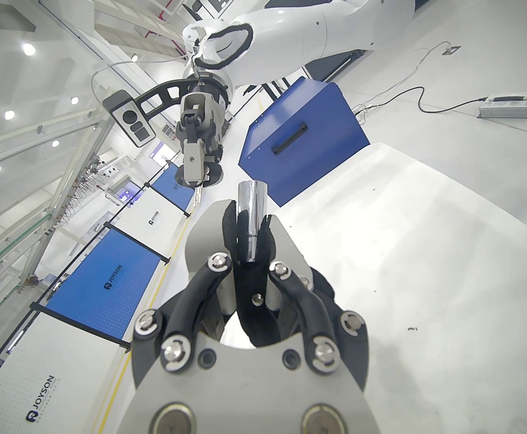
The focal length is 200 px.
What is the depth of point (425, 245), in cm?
32.3
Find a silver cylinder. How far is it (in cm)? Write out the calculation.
Position in the image: (251, 193)
Edge pixels: (252, 180), (252, 262)
Apparent size = 262 - 180 = 82 px
True size: about 5.2 cm
Distance from the camera = focal length * true size / apparent size = 200 * 5.2 / 82 = 12.7 cm
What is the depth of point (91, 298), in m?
2.421
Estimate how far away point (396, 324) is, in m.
0.285
